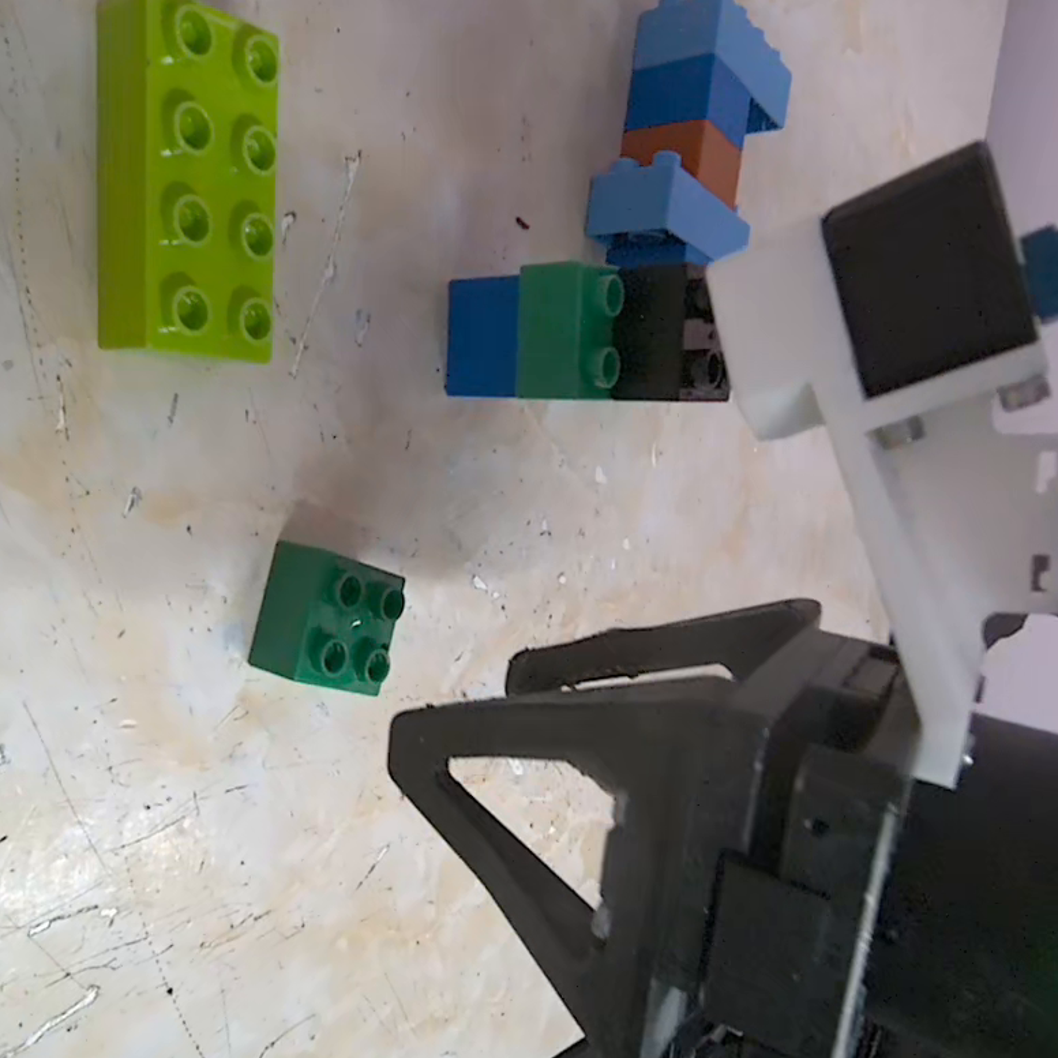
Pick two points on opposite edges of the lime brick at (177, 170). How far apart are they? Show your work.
Actual size ≈ 3.4 cm
Endpoints: (100, 169), (275, 173)
Apparent size = √((275 - 100)² + (173 - 169)²) = 175 px
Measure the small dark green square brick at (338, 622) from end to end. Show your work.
Actual size ≈ 3.5 cm
Endpoints: (262, 602), (391, 636)
Apparent size = √((391 - 262)² + (636 - 602)²) = 133 px
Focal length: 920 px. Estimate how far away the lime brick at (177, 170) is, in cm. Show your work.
Distance = focal length · actual size / apparent size = 920 · 3.4 / 175 = 17.9 cm
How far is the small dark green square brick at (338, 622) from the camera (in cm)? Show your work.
Distance = focal length · actual size / apparent size = 920 · 3.5 / 133 = 24.2 cm
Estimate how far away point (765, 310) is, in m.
0.154
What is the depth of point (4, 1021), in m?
0.202
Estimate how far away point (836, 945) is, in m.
0.137
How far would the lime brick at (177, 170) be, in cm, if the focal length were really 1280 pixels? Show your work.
Distance = focal length · actual size / apparent size = 1280 · 3.4 / 175 = 24.9 cm
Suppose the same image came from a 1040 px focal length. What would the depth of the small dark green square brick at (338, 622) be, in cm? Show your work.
Distance = focal length · actual size / apparent size = 1040 · 3.5 / 133 = 27.4 cm
